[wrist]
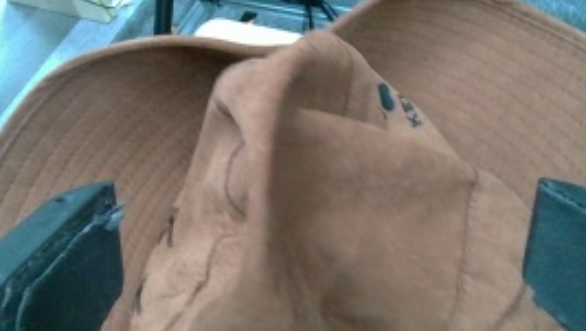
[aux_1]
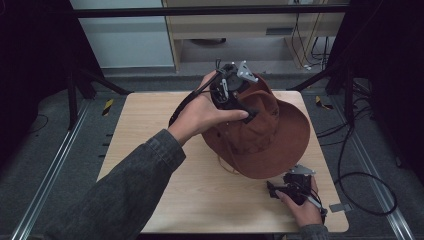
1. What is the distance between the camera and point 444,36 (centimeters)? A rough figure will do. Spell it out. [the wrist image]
twenty-six centimetres
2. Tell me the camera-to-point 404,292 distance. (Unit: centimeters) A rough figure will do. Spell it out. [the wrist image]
fourteen centimetres
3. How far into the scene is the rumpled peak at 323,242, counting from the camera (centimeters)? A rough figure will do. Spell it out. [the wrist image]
fourteen centimetres
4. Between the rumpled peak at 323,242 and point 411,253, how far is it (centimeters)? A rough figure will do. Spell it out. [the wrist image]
three centimetres
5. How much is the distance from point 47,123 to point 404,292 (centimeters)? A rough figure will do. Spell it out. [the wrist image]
nineteen centimetres
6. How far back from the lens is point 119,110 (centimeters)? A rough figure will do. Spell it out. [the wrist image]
twenty-four centimetres
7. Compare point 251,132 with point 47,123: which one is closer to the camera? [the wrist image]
point 251,132
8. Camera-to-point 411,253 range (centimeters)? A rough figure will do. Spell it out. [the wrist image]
fifteen centimetres
